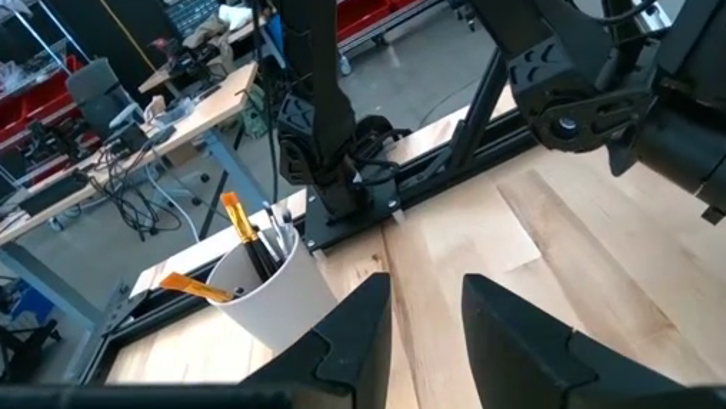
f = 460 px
The spot at (55, 240) lies at roughly 14.6 feet from the camera.
In camera coordinates, the spot at (406, 348) has a depth of 1.3 feet.
The distance between the camera and the spot at (125, 135) comes out to 6.4 feet.
The distance separating the spot at (127, 371) and the spot at (105, 35) is roughly 14.8 feet.
As far as I can tell, the spot at (105, 35) is 13.9 feet from the camera.
From the viewpoint of this photo, the spot at (129, 373) is 1.8 feet away.
Measured from the camera, the spot at (240, 133) is 12.4 feet away.
